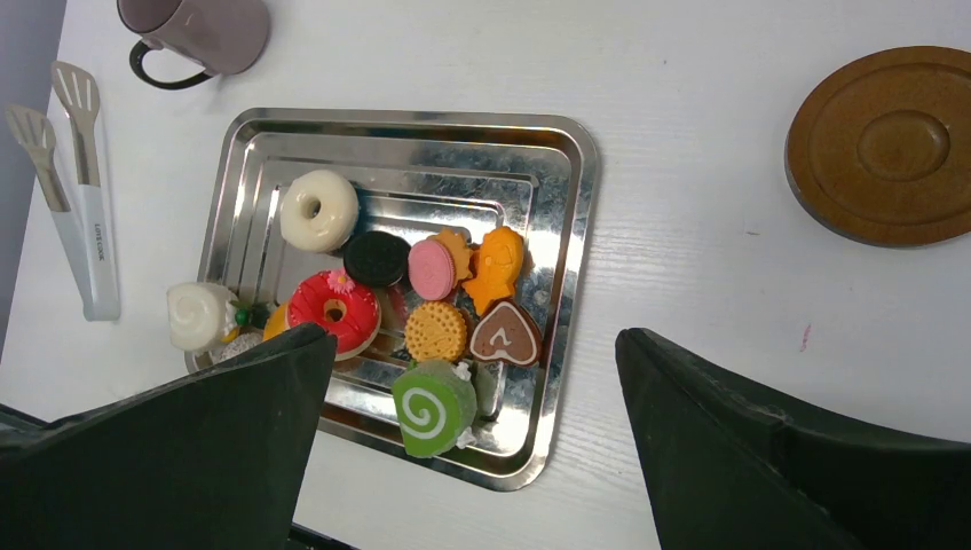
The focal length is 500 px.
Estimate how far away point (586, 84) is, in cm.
34.5
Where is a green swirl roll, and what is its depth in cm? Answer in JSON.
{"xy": [436, 406], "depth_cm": 32.1}
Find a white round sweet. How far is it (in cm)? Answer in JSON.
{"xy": [318, 206], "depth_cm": 40.3}
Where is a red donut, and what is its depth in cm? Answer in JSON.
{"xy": [332, 303], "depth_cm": 36.9}
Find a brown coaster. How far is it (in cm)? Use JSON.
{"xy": [878, 148], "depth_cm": 27.1}
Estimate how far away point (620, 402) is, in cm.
31.7
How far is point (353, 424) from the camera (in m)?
0.38
